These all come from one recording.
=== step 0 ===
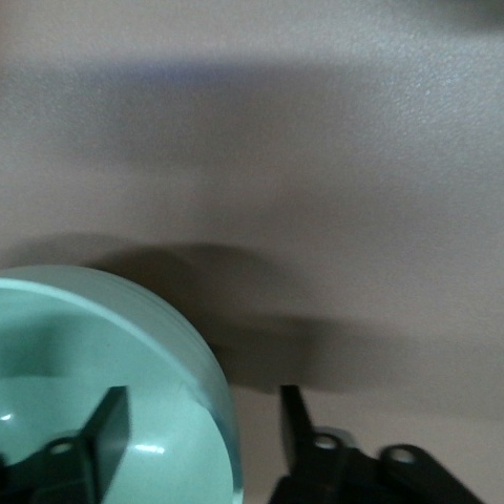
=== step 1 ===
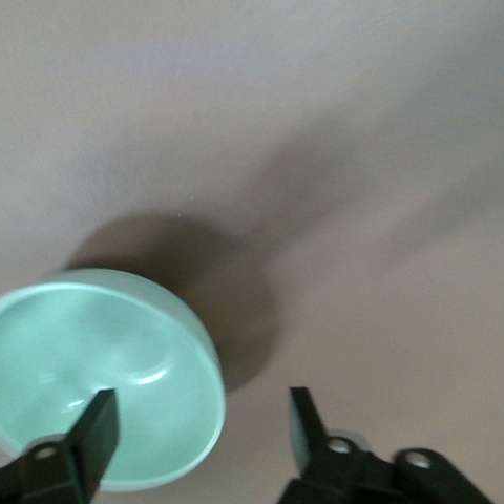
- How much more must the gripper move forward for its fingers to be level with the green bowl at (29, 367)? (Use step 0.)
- 28 millimetres.
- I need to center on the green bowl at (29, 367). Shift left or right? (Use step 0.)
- Left.
